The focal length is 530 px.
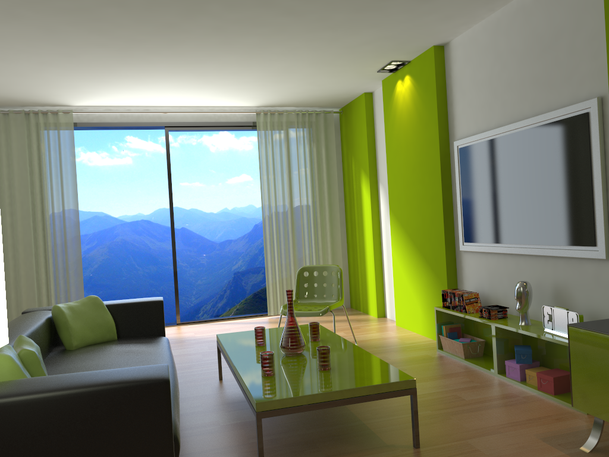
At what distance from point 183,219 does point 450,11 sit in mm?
9611

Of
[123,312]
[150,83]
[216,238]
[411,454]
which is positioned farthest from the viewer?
[216,238]

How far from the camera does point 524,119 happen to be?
3.68 m

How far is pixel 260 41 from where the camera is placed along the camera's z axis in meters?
4.26

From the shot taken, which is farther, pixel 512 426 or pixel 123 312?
pixel 123 312

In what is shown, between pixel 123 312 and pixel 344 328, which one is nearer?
pixel 123 312

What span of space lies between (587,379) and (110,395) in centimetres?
210

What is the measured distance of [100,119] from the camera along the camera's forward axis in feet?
20.4

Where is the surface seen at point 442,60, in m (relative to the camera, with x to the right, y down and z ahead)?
(1.21, -1.47, 4.62)

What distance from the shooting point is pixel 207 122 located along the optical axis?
6.53 metres

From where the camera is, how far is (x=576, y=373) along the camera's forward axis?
8.32 feet

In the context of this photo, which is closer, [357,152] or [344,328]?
[344,328]

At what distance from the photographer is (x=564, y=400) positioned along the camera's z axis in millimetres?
3107

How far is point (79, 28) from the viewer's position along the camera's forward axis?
3.77 m

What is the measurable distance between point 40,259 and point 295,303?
307 cm

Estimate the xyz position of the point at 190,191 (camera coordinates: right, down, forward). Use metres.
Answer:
(-2.71, -0.87, 12.55)

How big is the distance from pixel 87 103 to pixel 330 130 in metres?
2.92

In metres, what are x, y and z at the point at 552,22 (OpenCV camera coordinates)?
(1.59, -1.32, 3.38)

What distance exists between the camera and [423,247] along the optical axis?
5.00 metres

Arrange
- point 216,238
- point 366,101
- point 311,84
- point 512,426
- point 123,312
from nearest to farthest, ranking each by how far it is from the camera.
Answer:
point 512,426 < point 123,312 < point 311,84 < point 366,101 < point 216,238

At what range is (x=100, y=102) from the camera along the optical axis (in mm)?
5892

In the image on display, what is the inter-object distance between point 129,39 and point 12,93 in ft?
6.70

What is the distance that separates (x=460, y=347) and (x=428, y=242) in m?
1.10
